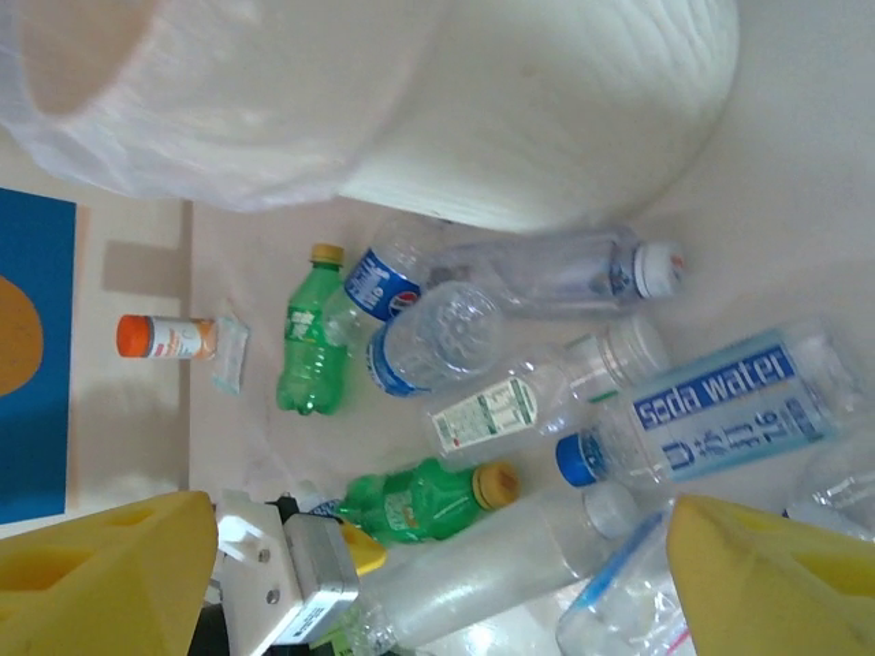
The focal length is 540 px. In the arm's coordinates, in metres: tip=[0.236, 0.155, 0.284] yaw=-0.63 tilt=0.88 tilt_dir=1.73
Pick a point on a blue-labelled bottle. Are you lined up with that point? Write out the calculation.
Blue-labelled bottle: pixel (775, 392)
Where the gripper would land if it went straight down: (733, 437)
Gap right in the image ≈ 0.019 m
Gap up in the image ≈ 0.021 m
Image right, in the arm's axes = (cos(yaw), sin(yaw)) = (cos(-0.63), sin(-0.63)) = (0.808, -0.589)
Image up, in the arm's axes = (-sin(yaw), cos(yaw)) = (0.589, 0.808)
Move = gap right × image right + gap up × image up = 0.019 × (0.808, -0.589) + 0.021 × (0.589, 0.808) = (0.028, 0.006) m
New position = tip + move = (0.236, 0.155) + (0.028, 0.006) = (0.264, 0.161) m
Distance to move = √(0.028² + 0.006²) = 0.029 m
Lined up (within 0.02 m)? 0.029 ≥ 0.02, so no
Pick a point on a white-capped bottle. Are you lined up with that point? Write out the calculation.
White-capped bottle: pixel (569, 274)
Where the gripper would land if it went straight down: (733, 437)
Gap right in the image ≈ -0.089 m
Gap up in the image ≈ 0.093 m
Image right, in the arm's axes = (cos(yaw), sin(yaw)) = (cos(-0.63), sin(-0.63)) = (0.808, -0.589)
Image up, in the arm's axes = (-sin(yaw), cos(yaw)) = (0.589, 0.808)
Move = gap right × image right + gap up × image up = -0.089 × (0.808, -0.589) + 0.093 × (0.589, 0.808) = (-0.017, 0.128) m
New position = tip + move = (0.236, 0.155) + (-0.017, 0.128) = (0.219, 0.283) m
Distance to move = √((-0.017)² + 0.128²) = 0.129 m
Lined up (within 0.02 m)? 0.129 ≥ 0.02, so no
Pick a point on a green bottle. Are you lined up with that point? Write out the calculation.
Green bottle: pixel (424, 502)
Where the gripper would land if it went straight down: (733, 437)
Gap right in the image ≈ -0.202 m
Gap up in the image ≈ -0.059 m
Image right, in the arm's axes = (cos(yaw), sin(yaw)) = (cos(-0.63), sin(-0.63)) = (0.808, -0.589)
Image up, in the arm's axes = (-sin(yaw), cos(yaw)) = (0.589, 0.808)
Move = gap right × image right + gap up × image up = -0.202 × (0.808, -0.589) + (-0.059) × (0.589, 0.808) = (-0.198, 0.071) m
New position = tip + move = (0.236, 0.155) + (-0.198, 0.071) = (0.038, 0.226) m
Distance to move = √((-0.198)² + 0.071²) = 0.210 m
Lined up (within 0.02 m)? 0.210 ≥ 0.02, so no
